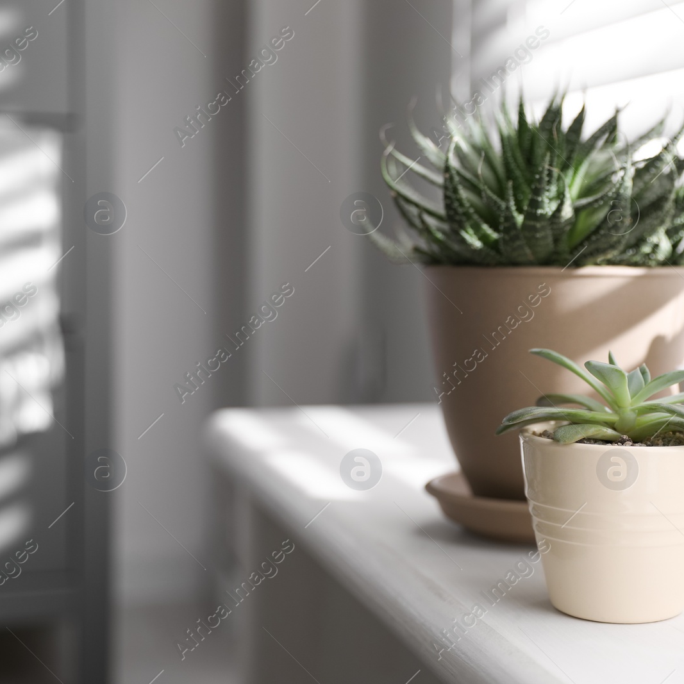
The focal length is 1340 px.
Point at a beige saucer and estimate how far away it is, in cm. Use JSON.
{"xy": [483, 511], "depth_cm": 64.3}
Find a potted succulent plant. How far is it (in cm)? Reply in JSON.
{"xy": [543, 261], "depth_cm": 63.3}
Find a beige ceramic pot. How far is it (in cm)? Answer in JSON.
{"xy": [549, 321], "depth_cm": 62.5}
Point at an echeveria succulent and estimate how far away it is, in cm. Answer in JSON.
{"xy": [628, 408], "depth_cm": 55.9}
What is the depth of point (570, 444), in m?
0.54
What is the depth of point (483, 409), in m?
0.64
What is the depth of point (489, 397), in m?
0.64
